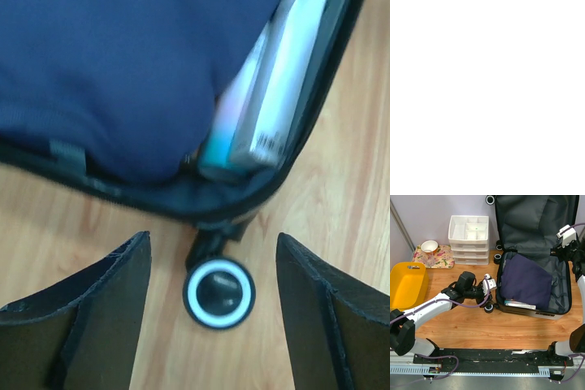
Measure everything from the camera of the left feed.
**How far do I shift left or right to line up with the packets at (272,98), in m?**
right by 0.033m

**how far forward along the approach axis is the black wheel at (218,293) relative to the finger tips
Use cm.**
3.8cm

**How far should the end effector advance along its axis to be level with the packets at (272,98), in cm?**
9.1cm

